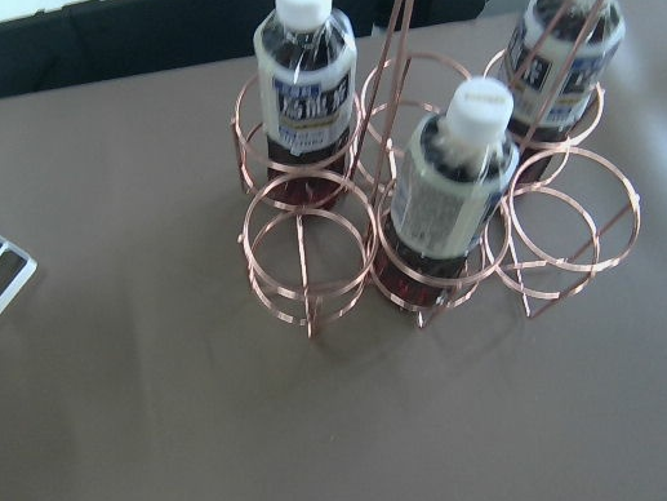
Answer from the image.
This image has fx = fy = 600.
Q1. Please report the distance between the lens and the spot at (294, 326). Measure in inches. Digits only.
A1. 18.7

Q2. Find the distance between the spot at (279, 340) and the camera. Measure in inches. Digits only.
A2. 18.5

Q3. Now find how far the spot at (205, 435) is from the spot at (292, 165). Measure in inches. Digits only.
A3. 8.4

